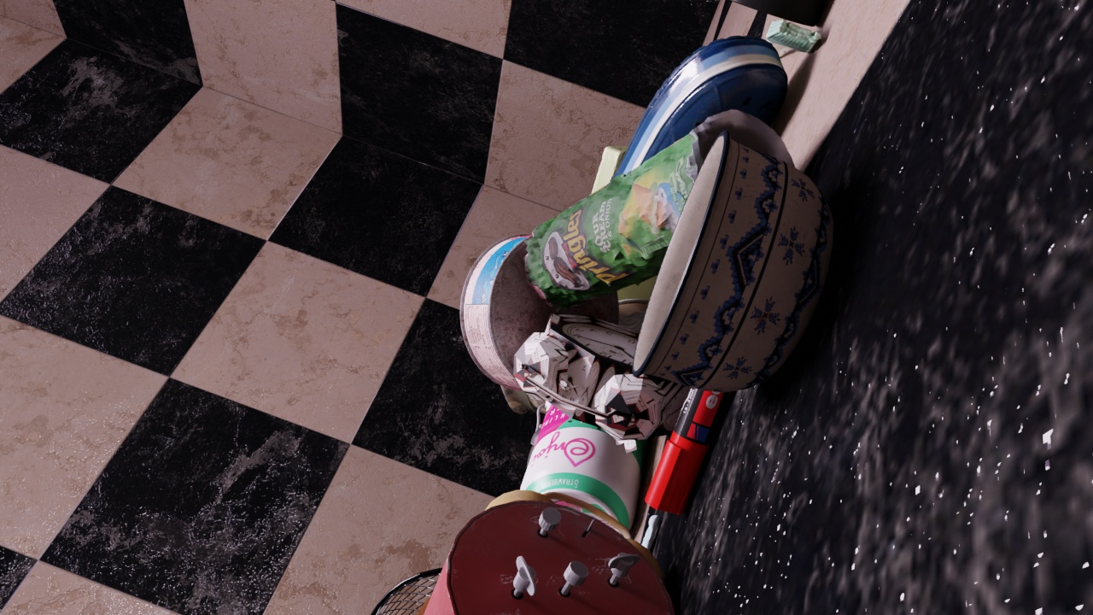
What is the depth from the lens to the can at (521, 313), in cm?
63.6
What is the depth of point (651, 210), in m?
0.47
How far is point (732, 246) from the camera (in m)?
0.32
